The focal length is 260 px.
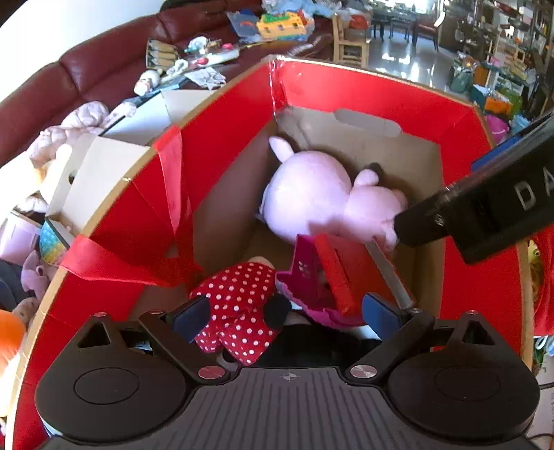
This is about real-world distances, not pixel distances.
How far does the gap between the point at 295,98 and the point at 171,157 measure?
260 mm

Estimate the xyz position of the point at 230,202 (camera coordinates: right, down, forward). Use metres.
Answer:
(-0.078, -0.044, 0.343)

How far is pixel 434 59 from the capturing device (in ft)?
8.684

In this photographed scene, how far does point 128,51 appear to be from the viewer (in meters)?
0.918

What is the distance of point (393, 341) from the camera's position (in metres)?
0.074

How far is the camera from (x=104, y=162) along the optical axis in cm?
50.9

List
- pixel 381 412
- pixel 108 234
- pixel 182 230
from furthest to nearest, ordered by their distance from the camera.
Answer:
pixel 182 230 → pixel 108 234 → pixel 381 412

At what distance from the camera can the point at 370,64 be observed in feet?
7.421

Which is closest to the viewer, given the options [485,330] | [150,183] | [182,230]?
[485,330]

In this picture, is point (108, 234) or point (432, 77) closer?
point (108, 234)

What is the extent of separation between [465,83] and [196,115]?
9.409 feet

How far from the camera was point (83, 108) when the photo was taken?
2.462 feet

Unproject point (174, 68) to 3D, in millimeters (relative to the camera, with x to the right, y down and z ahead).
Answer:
(-608, -893, 1083)

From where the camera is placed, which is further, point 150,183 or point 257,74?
point 257,74

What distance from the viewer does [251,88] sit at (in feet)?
1.012

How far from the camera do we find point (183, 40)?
1190mm

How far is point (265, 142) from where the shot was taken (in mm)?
389

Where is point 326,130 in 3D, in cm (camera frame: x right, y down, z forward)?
(6.7, -18.2, 42.5)

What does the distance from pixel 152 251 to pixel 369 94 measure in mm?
358

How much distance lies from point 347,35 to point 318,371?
9.557 feet

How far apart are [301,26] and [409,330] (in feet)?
6.893

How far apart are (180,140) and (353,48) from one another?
2.744 meters

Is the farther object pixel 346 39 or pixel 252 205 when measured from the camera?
pixel 346 39
